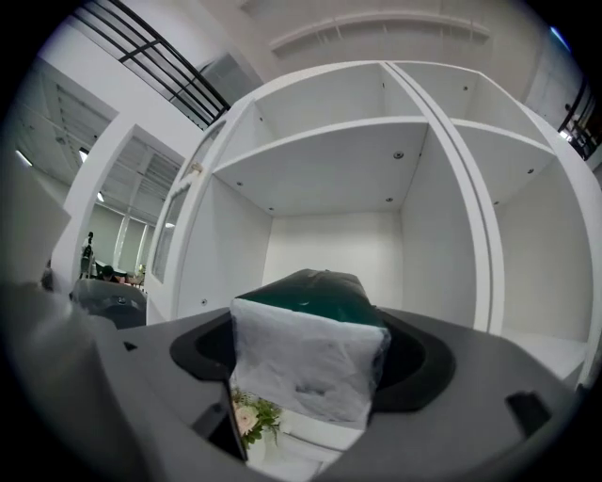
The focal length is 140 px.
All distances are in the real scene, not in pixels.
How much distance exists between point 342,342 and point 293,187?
0.952 feet

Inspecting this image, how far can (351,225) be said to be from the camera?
360 mm

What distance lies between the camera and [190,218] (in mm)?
227

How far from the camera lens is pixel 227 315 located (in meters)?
0.075

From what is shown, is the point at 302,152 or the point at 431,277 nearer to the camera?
the point at 431,277

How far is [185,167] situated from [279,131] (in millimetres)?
359

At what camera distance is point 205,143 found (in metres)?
0.357

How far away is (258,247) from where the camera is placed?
40.7 cm

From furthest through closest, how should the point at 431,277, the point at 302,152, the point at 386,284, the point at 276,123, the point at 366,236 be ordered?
the point at 276,123 → the point at 366,236 → the point at 386,284 → the point at 302,152 → the point at 431,277

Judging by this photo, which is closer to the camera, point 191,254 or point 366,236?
point 191,254

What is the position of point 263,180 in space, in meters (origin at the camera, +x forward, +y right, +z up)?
(0.277, -0.083, 0.127)

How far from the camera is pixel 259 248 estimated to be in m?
0.411

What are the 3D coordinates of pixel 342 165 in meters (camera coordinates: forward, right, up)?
(0.213, 0.065, 0.125)

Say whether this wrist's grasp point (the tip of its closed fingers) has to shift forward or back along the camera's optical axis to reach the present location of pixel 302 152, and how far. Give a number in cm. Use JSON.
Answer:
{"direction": "forward", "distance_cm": 9.4}

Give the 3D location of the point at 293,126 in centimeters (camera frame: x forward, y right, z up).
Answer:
(42.0, -3.4, 40.3)

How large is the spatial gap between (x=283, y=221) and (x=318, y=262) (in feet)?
0.574

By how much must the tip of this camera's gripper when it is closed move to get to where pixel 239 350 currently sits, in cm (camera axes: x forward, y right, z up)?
(-3.4, -3.4, -1.7)

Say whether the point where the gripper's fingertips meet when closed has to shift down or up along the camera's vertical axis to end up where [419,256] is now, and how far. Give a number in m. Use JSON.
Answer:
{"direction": "up", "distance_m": 0.027}

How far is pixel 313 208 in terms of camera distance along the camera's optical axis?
37.4 cm

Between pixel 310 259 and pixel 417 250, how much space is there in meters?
0.250

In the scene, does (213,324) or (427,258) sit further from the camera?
(427,258)

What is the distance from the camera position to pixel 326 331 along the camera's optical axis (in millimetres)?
57

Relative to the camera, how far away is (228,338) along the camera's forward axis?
0.228 ft

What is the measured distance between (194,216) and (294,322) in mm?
283

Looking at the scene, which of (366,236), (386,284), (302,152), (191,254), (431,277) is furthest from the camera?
(366,236)

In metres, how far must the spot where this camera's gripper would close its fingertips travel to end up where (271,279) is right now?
0.325

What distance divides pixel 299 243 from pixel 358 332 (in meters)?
0.356
